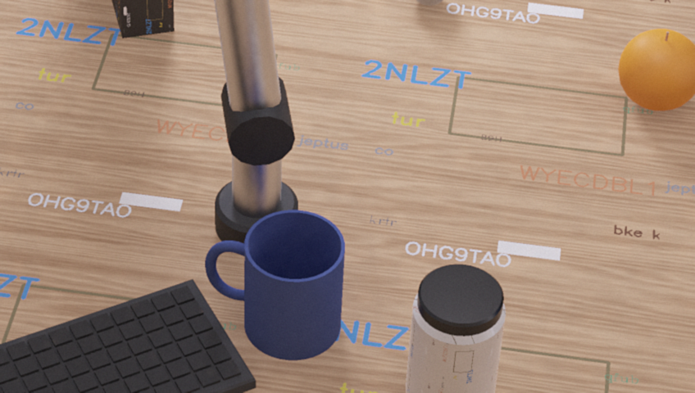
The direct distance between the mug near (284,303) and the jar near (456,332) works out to 0.5 ft.
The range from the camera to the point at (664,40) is 6.5 ft.
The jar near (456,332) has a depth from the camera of 5.3 ft.
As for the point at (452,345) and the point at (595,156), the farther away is the point at (595,156).
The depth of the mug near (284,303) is 5.6 ft.
